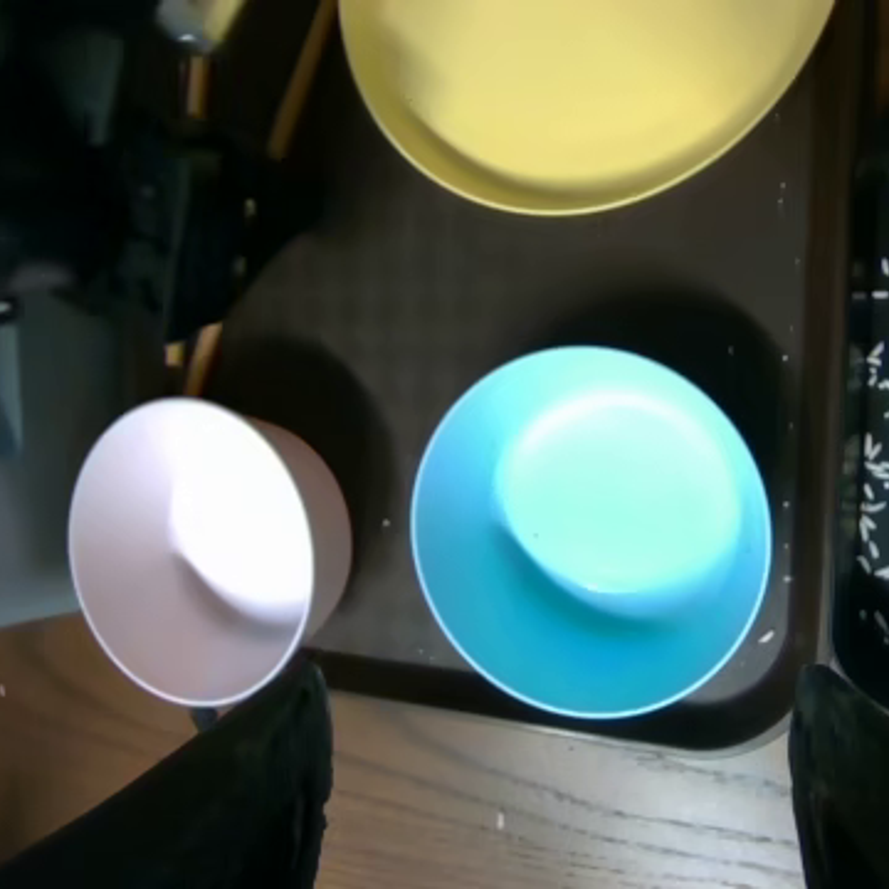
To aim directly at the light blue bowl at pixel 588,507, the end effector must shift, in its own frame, down.
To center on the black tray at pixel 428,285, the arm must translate left.
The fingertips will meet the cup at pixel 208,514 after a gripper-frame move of 0.155 m to the left, 0.108 m down and 0.239 m forward.
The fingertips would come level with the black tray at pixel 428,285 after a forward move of 0.246 m.
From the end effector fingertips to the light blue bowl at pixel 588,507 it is 0.205 m.
